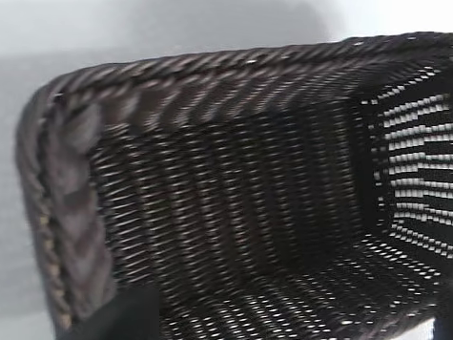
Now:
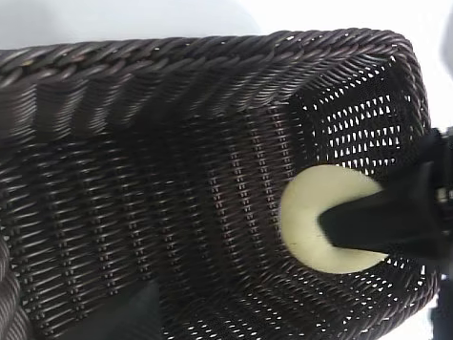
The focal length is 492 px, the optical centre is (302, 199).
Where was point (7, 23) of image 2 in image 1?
[104, 27]
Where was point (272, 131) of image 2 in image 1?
[332, 124]
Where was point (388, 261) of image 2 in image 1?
[436, 251]
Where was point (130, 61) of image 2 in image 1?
[220, 70]
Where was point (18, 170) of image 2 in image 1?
[114, 159]
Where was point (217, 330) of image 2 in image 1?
[277, 306]
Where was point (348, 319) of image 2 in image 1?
[396, 303]
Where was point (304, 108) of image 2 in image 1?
[363, 103]
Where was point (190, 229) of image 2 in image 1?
[254, 214]
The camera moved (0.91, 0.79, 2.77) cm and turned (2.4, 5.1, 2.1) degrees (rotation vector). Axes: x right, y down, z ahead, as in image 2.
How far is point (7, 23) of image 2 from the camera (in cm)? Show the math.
Match in image 1: (104, 27)
Lens distortion: small
Corrected for the turn = (104, 27) rotated by (-2.4, -5.1, -2.1) degrees = (48, 52)
Parallax in x = 48 - 7 = 41 px
Pixels from centre = 48 - 302 = -254 px
Depth = (focal length · move right - pixels from centre · move ahead) / parallax = (492 · 0.91 - (-254) · 2.77) / 41 = (447.72 - (-703.58)) / 41 = 1151.3 / 41 = 28.1 cm
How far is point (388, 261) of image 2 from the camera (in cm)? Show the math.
Match in image 1: (436, 251)
Lens distortion: small
Corrected for the turn = (436, 251) rotated by (-2.4, -5.1, -2.1) degrees = (393, 267)
Parallax in y = 267 - 261 = 6 px, too small to triangulate
Estimated depth ≈ 36.1 cm
